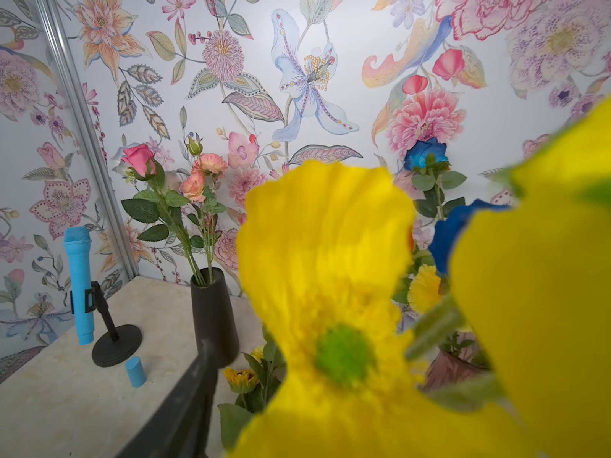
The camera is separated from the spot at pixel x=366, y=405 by seven centimetres.
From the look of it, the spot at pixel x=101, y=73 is sixty-two centimetres from the camera.
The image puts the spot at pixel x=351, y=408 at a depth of seven centimetres.
